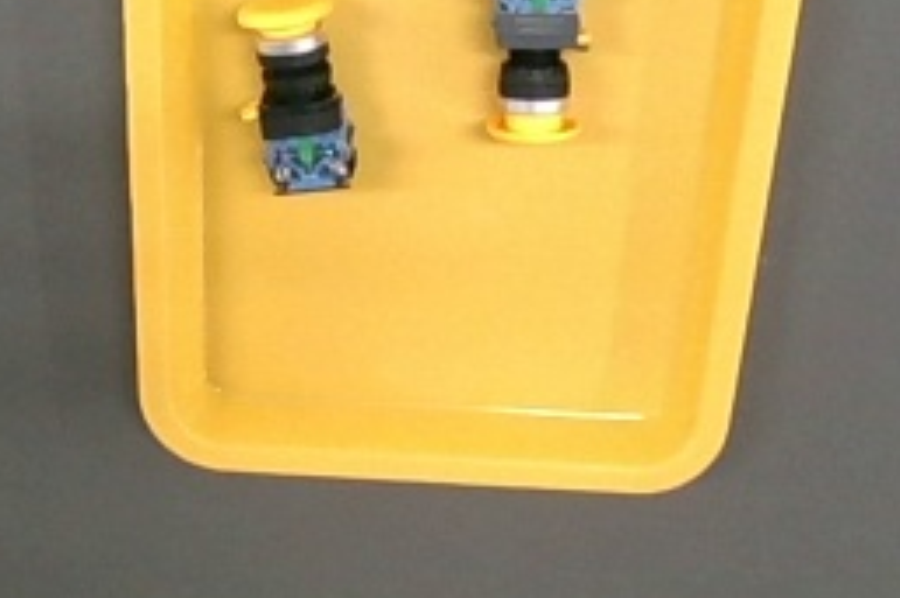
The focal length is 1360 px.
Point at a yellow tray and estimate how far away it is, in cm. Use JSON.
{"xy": [513, 316], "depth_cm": 62.1}
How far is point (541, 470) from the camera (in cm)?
63.0
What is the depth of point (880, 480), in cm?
65.4
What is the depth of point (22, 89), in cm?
57.9
